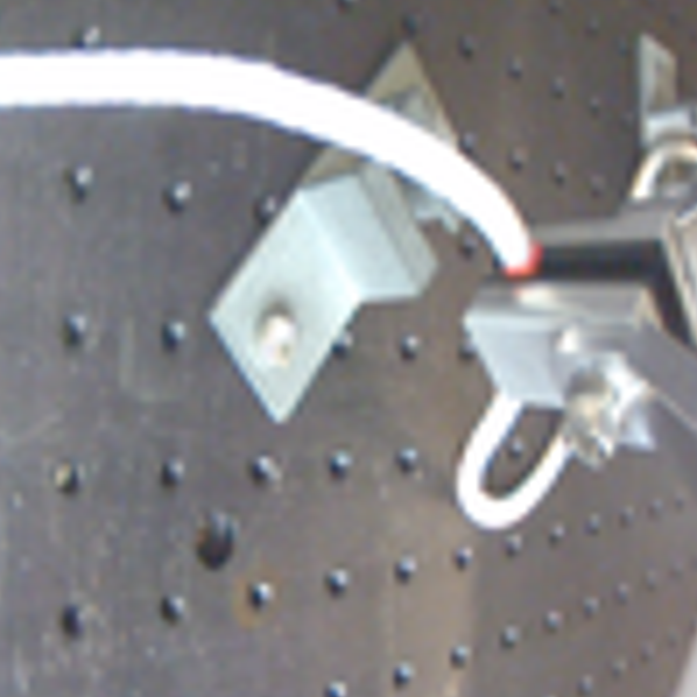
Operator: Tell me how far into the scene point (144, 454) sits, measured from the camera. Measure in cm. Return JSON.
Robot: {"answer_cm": 17.0}
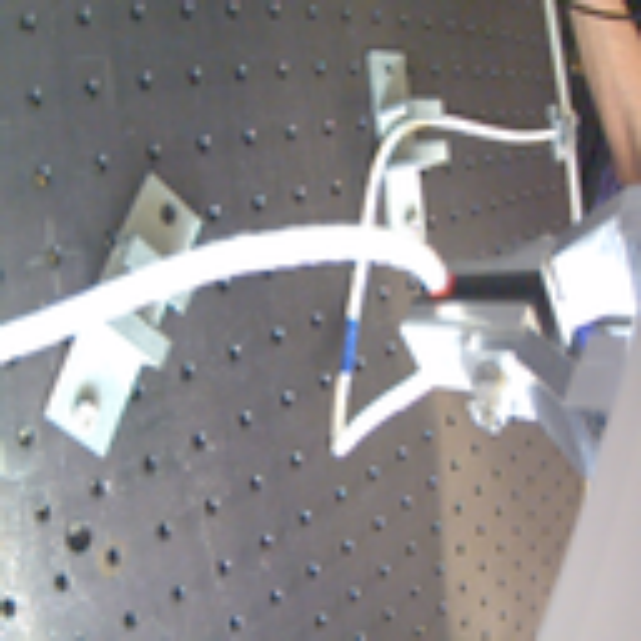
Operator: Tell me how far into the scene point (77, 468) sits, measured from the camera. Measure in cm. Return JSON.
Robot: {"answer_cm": 20.4}
